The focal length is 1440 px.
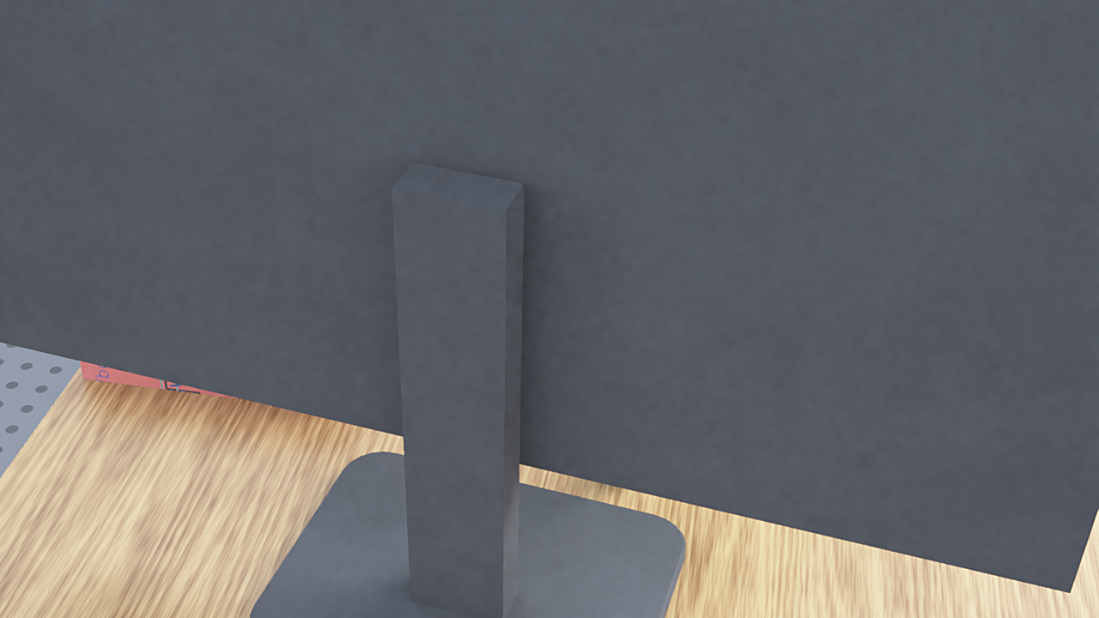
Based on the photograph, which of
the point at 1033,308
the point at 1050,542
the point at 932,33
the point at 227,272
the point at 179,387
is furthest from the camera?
the point at 179,387

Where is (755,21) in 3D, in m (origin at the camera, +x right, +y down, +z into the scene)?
(0.084, -0.116, 0.584)

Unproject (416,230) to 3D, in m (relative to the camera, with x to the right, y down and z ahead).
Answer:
(-0.061, -0.036, 0.664)

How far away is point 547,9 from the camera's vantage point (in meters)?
0.610

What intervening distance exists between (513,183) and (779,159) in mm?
123

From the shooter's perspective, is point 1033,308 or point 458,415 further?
point 458,415

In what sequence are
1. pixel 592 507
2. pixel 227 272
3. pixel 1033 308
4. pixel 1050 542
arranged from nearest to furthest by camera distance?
1. pixel 1033 308
2. pixel 1050 542
3. pixel 227 272
4. pixel 592 507

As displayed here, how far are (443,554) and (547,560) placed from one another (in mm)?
82

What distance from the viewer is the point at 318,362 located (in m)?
0.768

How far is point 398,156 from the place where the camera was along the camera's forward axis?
2.220 feet

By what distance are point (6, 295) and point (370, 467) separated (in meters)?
0.239

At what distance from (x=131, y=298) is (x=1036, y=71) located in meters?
0.481

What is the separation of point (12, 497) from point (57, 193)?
9.06 inches

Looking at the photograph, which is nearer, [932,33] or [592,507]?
[932,33]

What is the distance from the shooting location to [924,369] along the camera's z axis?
2.139ft

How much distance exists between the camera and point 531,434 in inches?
29.48

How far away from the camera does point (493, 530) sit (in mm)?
759

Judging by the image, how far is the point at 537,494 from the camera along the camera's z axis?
88.5 centimetres

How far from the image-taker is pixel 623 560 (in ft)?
2.763

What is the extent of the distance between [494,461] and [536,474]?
188mm

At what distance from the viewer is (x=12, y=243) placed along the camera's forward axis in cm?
78.9

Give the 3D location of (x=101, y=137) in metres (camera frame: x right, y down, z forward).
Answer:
(-0.226, -0.086, 0.727)

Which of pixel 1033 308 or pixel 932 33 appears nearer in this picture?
pixel 932 33
